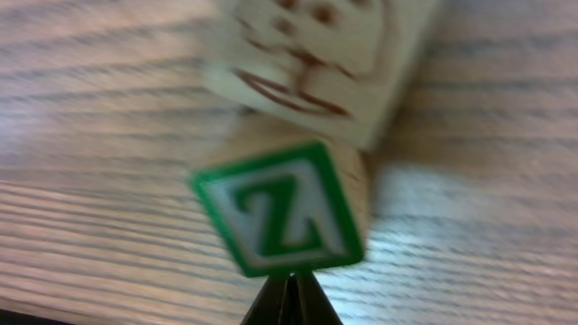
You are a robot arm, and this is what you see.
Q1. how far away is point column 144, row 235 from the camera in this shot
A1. 5 in

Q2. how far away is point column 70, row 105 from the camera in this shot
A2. 4 in

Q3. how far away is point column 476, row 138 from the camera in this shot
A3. 3 in

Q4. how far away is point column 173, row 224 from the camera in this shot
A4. 5 in

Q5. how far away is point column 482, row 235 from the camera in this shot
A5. 4 in

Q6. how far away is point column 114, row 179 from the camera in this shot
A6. 4 in

